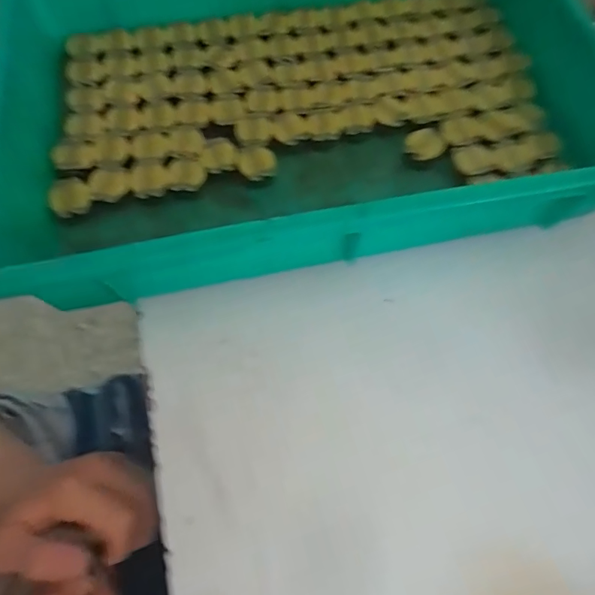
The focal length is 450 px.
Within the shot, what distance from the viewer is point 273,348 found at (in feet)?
0.994

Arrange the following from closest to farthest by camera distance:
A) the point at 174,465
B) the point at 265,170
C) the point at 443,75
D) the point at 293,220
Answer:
the point at 293,220, the point at 174,465, the point at 265,170, the point at 443,75

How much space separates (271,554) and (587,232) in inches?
11.93

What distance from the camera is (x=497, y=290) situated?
12.23 inches

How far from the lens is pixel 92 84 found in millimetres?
363

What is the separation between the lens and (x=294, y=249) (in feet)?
0.861

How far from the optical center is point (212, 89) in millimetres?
363

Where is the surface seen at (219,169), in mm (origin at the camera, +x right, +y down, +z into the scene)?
(-58, -97, 333)

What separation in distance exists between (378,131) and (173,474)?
282 mm

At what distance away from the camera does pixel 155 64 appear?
0.370 m

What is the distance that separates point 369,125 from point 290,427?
234 millimetres

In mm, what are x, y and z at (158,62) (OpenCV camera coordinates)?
(-117, -199, 371)

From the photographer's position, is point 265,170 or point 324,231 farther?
point 265,170

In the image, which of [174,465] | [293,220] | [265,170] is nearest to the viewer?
[293,220]

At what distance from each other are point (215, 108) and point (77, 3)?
0.472ft

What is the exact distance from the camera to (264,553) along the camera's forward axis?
0.888 ft

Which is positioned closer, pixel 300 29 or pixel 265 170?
pixel 265 170

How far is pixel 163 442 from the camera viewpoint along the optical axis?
0.282 m

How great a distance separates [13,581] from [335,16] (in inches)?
19.72

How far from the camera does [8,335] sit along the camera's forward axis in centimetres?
110.3

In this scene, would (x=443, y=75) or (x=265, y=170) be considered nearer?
(x=265, y=170)

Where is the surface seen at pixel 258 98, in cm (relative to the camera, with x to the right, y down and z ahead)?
(-3.1, -16.1, 35.5)

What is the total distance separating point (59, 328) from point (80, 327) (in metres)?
0.062
